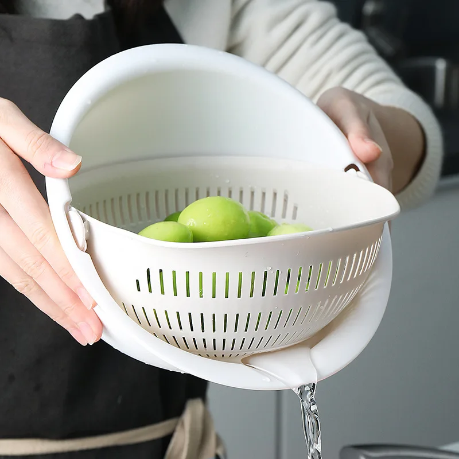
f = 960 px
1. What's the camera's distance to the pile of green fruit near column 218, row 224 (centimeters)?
Looks like 63.2 cm.
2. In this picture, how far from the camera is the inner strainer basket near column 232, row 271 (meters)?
Roughly 0.550 m.
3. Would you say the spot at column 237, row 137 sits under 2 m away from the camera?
Yes
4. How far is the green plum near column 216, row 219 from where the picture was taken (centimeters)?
About 63.2 cm.
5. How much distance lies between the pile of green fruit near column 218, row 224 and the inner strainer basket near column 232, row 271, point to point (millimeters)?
I'd say 86 mm.
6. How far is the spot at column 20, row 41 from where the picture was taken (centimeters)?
Roughly 74.6 cm from the viewpoint.
